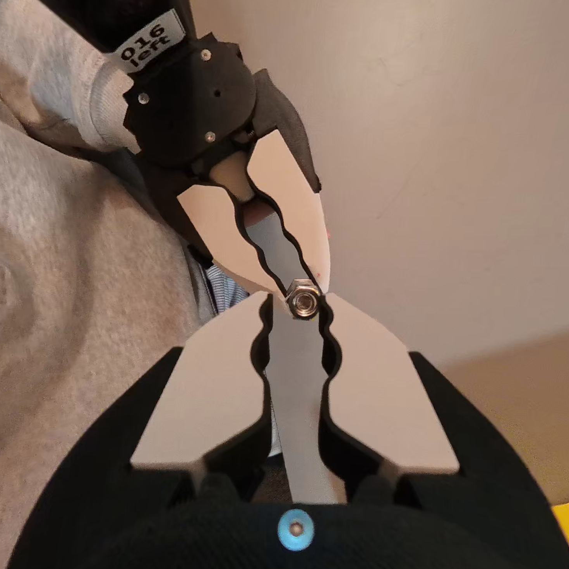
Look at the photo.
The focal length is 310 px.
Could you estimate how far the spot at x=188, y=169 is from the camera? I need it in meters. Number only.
0.190
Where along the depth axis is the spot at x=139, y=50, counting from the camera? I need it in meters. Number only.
0.164
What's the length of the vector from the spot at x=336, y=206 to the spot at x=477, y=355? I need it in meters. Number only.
0.187
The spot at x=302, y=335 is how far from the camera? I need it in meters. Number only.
0.295
